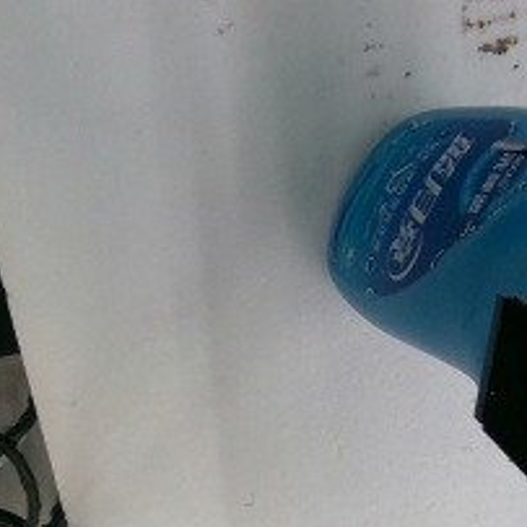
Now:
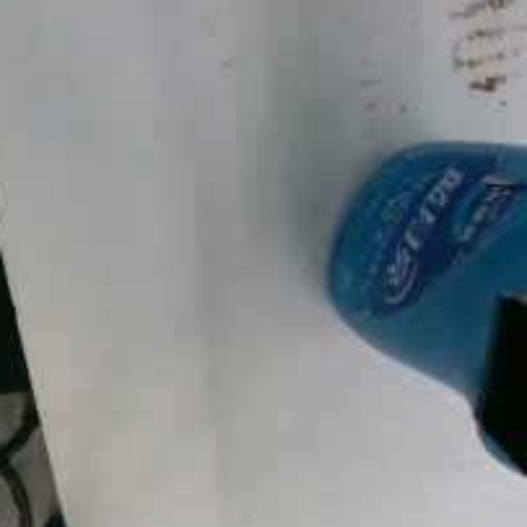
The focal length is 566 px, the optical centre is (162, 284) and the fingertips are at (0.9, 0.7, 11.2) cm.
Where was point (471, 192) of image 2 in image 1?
[481, 159]
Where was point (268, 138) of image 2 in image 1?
[266, 109]
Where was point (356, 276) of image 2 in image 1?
[359, 253]
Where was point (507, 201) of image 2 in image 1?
[520, 167]
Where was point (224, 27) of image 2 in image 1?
out of view
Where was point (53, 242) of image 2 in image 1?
[42, 223]
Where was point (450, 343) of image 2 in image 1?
[456, 323]
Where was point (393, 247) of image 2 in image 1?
[397, 221]
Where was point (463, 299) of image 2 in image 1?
[470, 277]
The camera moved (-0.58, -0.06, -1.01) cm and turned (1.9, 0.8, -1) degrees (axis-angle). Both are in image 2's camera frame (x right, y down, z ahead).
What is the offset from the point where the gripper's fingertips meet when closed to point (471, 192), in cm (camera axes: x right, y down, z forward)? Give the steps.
Match in image 1: (481, 159)
Lens distortion: small
Without the rotation = (481, 159) rotated by (-1.9, -0.8, 1) degrees = (471, 185)
Parallax in y = 185 − 192 = -7 px, too small to triangulate
Estimated depth ≈ 18.0 cm
Right of the camera = (x − centre x) × depth / focal length = (471 − 162) × 18.0 / 566 = 9.8 cm
Down from the camera = (y − centre y) × depth / focal length = (192 − 284) × 18.0 / 566 = -2.9 cm
From the fingertips = (right, down, depth) − fingertips = (9.8, -2.9, 18.0) − (0.9, 0.7, 11.2) = (8.9, -3.6, 6.8) cm
Between the fingers? no
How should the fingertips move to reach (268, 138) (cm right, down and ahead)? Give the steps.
Match in image 1: (266, 109)
Lens distortion: small
Without the rotation = (266, 109) rotated by (-1.9, -0.8, 1) degrees = (260, 132)
Parallax in x = 260 − 268 = -8 px, too small to triangulate
Estimated depth ≈ 26.6 cm
Right of the camera = (x − centre x) × depth / focal length = (268 − 162) × 26.6 / 566 = 5.0 cm
Down from the camera = (y − centre y) × depth / focal length = (138 − 284) × 26.6 / 566 = -6.9 cm
From the fingertips = (right, down, depth) − fingertips = (5.0, -6.9, 26.6) − (0.9, 0.7, 11.2) = (4.1, -7.6, 15.4) cm
Between the fingers? no
